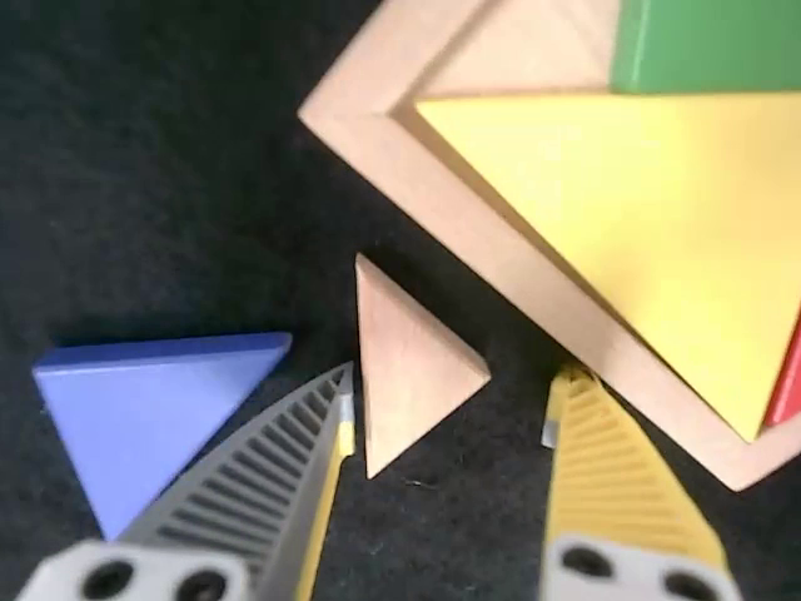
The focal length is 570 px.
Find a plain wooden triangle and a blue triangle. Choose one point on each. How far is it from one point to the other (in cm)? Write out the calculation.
Plain wooden triangle: pixel (408, 369), depth ~ 10.4 cm
Blue triangle: pixel (144, 406), depth ~ 10.6 cm
Gap across the image ~ 4.9 cm
Depth gap = 10.6 - 10.4 = 0.2 cm
Straight-line distance = sqrt(gap across the image**2 + depth gap**2) = sqrt(4.9**2 + 0.2**2) = 4.9 cm
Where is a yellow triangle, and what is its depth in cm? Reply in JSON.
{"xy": [637, 213], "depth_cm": 9.7}
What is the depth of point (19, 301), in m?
0.104
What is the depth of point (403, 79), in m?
0.087
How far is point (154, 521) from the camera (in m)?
0.082
